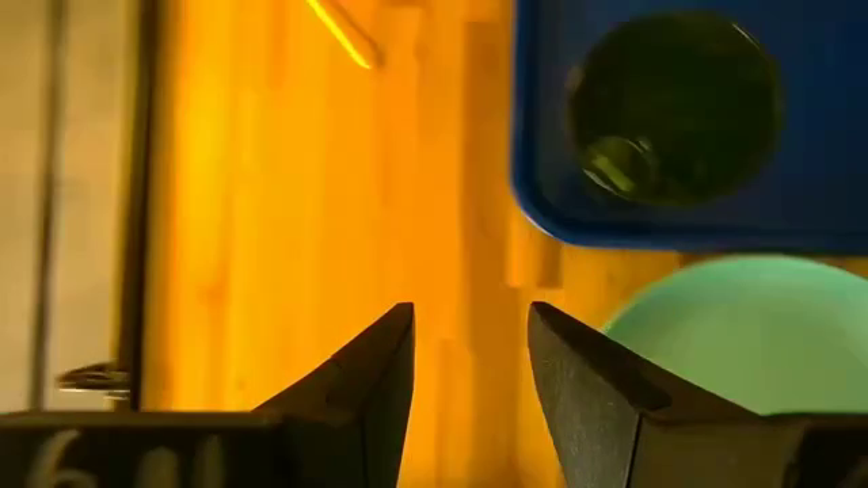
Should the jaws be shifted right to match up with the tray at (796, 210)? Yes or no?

yes

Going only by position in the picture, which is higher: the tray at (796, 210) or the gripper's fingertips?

the tray at (796, 210)

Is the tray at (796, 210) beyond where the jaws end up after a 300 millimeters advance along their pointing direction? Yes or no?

no

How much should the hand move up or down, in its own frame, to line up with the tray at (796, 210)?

down by 29 millimeters

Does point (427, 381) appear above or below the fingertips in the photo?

below

